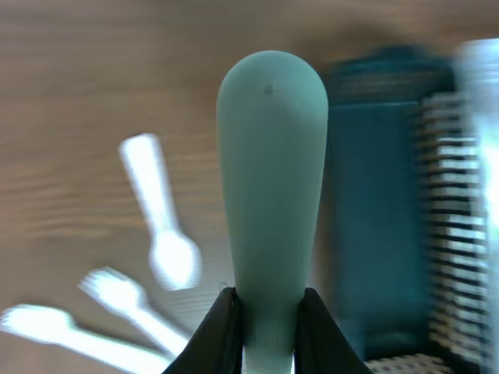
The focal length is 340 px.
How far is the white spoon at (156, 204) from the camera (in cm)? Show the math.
Physical size ≈ 16.4 cm
Opposite edges: (134, 136), (185, 288)
Apparent size = √((185 − 134)² + (288 − 136)²) = 160 px
Depth = focal length × physical size ÷ apparent size = 340 × 16.4 ÷ 160 = 34.8 cm
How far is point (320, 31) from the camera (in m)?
0.36
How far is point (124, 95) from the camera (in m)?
0.35
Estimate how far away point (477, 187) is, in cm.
29.7
